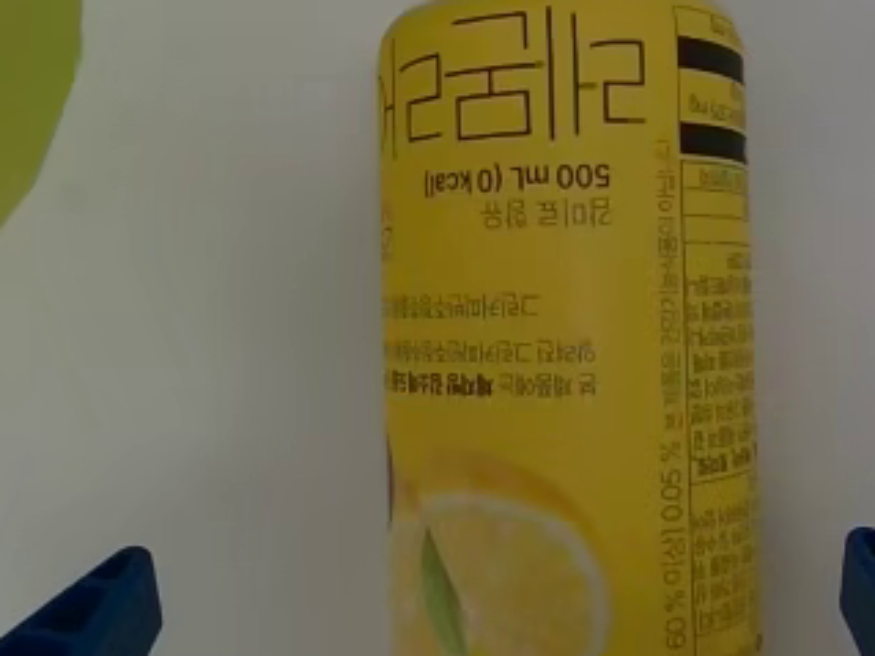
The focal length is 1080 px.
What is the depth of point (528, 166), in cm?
16.0
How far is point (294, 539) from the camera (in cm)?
23.7
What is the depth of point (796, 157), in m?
0.213
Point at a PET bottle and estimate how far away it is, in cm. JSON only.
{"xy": [555, 476], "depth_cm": 15.9}
